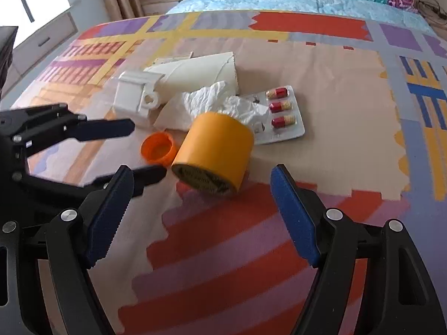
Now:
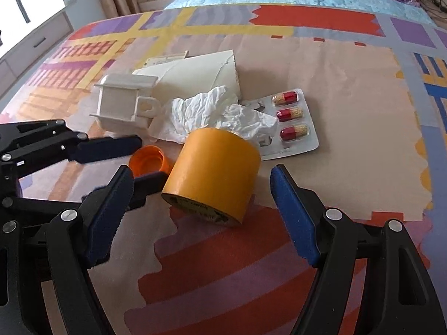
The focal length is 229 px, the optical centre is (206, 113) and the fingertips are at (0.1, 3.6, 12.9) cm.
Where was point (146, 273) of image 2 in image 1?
[154, 240]
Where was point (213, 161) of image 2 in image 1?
[214, 138]
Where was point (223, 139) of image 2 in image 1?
[223, 122]
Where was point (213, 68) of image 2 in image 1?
[215, 67]
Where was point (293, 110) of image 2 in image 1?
[283, 103]
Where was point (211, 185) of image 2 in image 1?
[212, 156]
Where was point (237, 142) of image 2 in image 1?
[235, 126]
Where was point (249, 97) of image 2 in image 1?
[247, 92]
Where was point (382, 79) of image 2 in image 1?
[366, 79]
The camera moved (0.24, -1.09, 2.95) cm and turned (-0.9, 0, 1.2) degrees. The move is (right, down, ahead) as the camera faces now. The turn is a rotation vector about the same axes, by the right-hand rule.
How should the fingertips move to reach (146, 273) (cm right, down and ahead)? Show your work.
Match in image 1: (154, 240)
Lens distortion: too large to triangulate
Estimated depth ≈ 11.6 cm
Right of the camera ≈ -3.8 cm
Down from the camera ≈ 10.2 cm
From the fingertips = (right, down, depth) - fingertips = (-3.8, 10.2, 11.6) - (0.1, 3.6, 12.9) = (-3.9, 6.6, -1.3) cm
Between the fingers? no
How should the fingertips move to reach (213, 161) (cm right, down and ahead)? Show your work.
Match in image 1: (214, 138)
Lens distortion: small
With the camera's turn undone = (214, 138) rotated by (0.9, 0, -1.2) degrees = (214, 134)
Disparity in y = 134 - 161 = -27 px
Pixels from centre = 134 - 113 = 21 px
Depth = (focal length * move down - pixels from centre * move ahead) / disparity = (229 * (-1.09) - 21 * 2.95) / (-27) = (-249.61 - 61.95) / (-27) = -311.56 / (-27) = 11.5 cm
Right of the camera = (x - centre x) * depth / focal length = (213 - 206) * 11.5 / 229 = 0.4 cm
Down from the camera = (y - centre y) * depth / focal length = (161 - 113) * 11.5 / 229 = 2.4 cm
From the fingertips = (right, down, depth) - fingertips = (0.4, 2.4, 11.5) - (0.1, 3.6, 12.9) = (0.3, -1.2, -1.4) cm
Between the fingers? maybe
